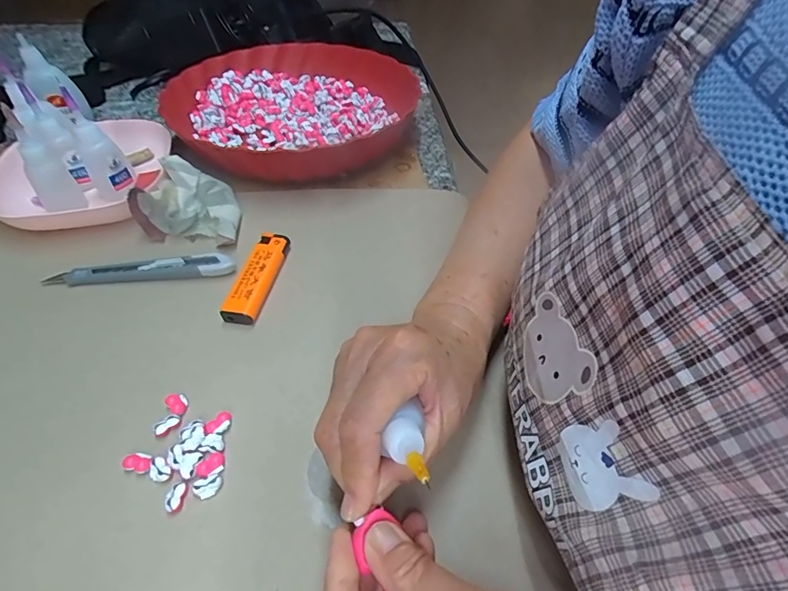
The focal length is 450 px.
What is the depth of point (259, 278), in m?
0.324
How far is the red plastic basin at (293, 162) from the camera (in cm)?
45.2
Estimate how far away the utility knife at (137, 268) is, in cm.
33.6
